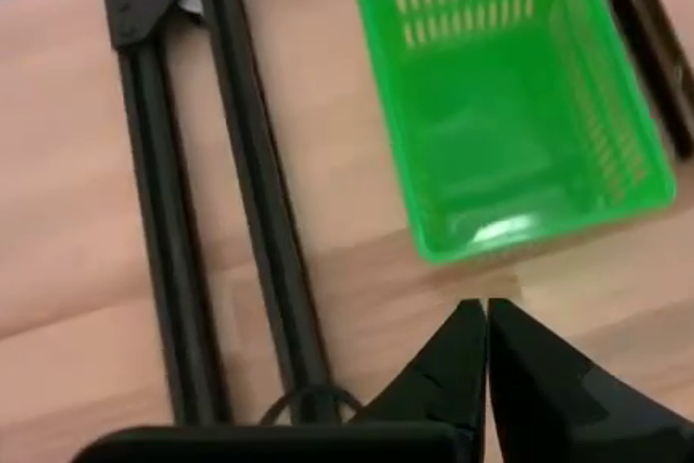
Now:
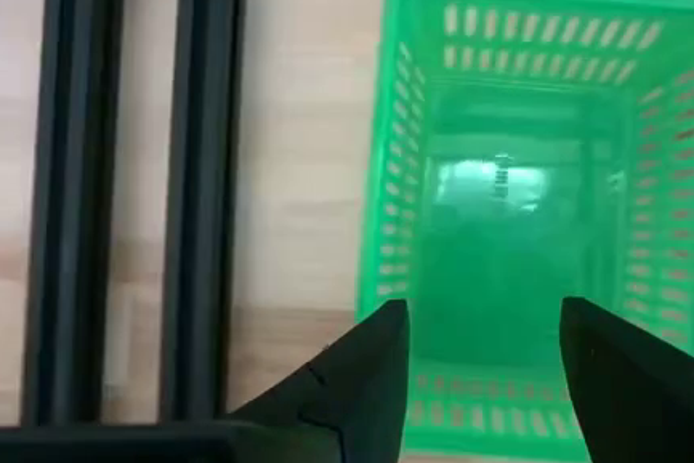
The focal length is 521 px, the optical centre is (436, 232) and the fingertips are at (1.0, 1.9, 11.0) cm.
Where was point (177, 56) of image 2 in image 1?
[224, 103]
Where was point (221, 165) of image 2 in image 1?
[274, 165]
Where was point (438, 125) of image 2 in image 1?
[418, 91]
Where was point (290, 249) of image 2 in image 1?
[337, 201]
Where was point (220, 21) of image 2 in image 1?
[246, 63]
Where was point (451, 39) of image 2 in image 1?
[405, 16]
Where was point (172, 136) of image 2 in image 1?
[235, 158]
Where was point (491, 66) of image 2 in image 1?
[438, 32]
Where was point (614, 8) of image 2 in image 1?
out of view
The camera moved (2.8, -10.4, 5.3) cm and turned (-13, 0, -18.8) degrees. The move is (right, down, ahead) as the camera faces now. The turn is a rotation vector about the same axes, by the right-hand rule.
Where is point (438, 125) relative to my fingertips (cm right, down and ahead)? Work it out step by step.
In image 1: (418, 91)
Lens distortion: small
With the camera's turn undone = (418, 91) rotated by (13, 0, 18.8) degrees = (488, -43)
Shift in y = -43 − 125 = -168 px
Pixels from centre = -43 − 232 = -275 px
Depth = (focal length × move down − pixels from centre × move ahead) ÷ shift = (521 × (-10.4) − (-275) × 5.3) ÷ (-168) = (-5418.4 − (-1457.5)) ÷ (-168) = -3960.9 ÷ (-168) = 23.6 cm
Right of the camera = (x − centre x) × depth ÷ focal length = (438 − 436) × 23.6 ÷ 521 = 0.1 cm
Down from the camera = (y − centre y) × depth ÷ focal length = (125 − 232) × 23.6 ÷ 521 = -4.8 cm
Offset = (right, down, depth) − fingertips = (0.1, -4.8, 23.6) − (1.0, 1.9, 11.0) = (-0.9, -6.7, 12.6) cm
Would the fingertips close on that exact spot? no
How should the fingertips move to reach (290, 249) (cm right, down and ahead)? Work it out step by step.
In image 1: (337, 201)
Lens distortion: small
With the camera's turn undone = (337, 201) rotated by (13, 0, 18.8) degrees = (368, 48)
Shift in y = 48 − 249 = -201 px
Pixels from centre = 48 − 232 = -184 px
Depth = (focal length × move down − pixels from centre × move ahead) ÷ shift = (521 × (-10.4) − (-184) × 5.3) ÷ (-201) = (-5418.4 − (-975.2)) ÷ (-201) = -4443.2 ÷ (-201) = 22.1 cm
Right of the camera = (x − centre x) × depth ÷ focal length = (290 − 436) × 22.1 ÷ 521 = -6.2 cm
Down from the camera = (y − centre y) × depth ÷ focal length = (249 − 232) × 22.1 ÷ 521 = 0.7 cm
Offset = (right, down, depth) − fingertips = (-6.2, 0.7, 22.1) − (1.0, 1.9, 11.0) = (-7.2, -1.2, 11.1) cm
Would the fingertips close on that exact spot? no
